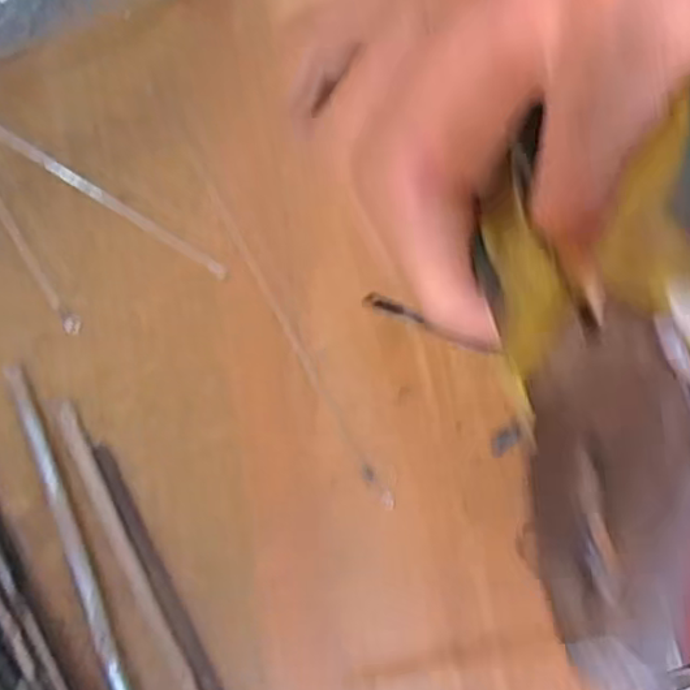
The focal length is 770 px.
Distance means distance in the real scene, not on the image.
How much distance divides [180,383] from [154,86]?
11.0cm

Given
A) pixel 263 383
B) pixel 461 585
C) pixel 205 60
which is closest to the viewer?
pixel 461 585

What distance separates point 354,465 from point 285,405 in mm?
29

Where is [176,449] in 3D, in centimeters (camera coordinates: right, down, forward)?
(-4.9, 3.2, 23.9)

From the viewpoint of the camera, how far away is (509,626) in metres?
0.202

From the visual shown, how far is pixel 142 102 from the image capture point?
0.283 meters

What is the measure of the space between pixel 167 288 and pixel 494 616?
5.64 inches

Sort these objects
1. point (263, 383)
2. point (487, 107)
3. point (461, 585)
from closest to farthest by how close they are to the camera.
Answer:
point (487, 107) → point (461, 585) → point (263, 383)

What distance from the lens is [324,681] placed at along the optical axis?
0.206 meters

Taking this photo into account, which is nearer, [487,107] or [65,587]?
[487,107]

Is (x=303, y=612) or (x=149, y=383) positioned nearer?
(x=303, y=612)

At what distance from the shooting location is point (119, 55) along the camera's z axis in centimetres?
29.4

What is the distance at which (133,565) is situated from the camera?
22.8 centimetres

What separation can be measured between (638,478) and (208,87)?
0.235 meters

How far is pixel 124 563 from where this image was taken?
0.229 m

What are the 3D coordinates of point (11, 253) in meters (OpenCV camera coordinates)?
(-0.107, -0.029, 0.272)

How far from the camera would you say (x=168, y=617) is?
22.2 centimetres

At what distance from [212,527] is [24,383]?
0.079m

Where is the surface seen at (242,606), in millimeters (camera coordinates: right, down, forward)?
(-28, 74, 219)

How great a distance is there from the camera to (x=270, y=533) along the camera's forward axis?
224 millimetres

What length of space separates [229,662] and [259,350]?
9.1 centimetres

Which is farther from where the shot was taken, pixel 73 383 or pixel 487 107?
pixel 73 383

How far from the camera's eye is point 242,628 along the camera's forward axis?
21.7 cm
